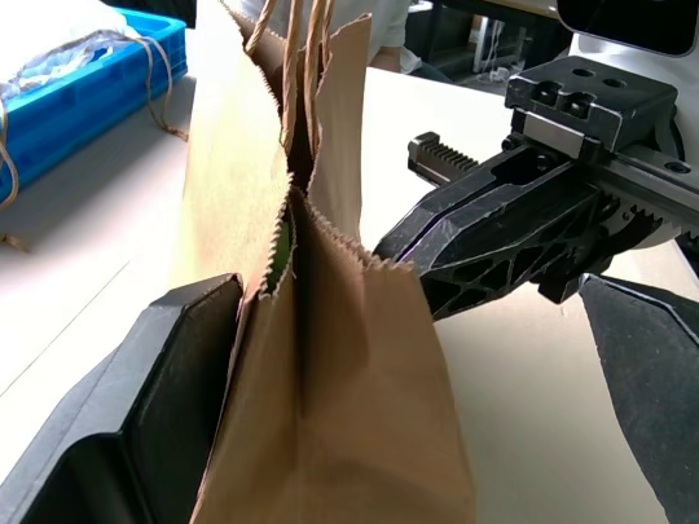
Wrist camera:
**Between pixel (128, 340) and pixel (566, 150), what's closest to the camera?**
Pixel (128, 340).

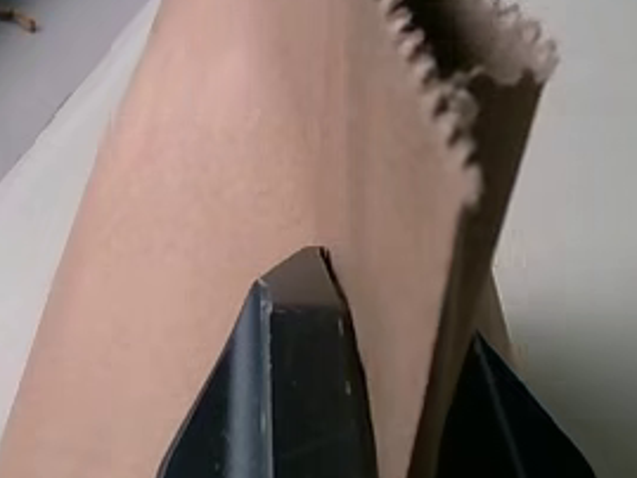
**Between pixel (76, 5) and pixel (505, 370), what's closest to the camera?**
Pixel (505, 370).

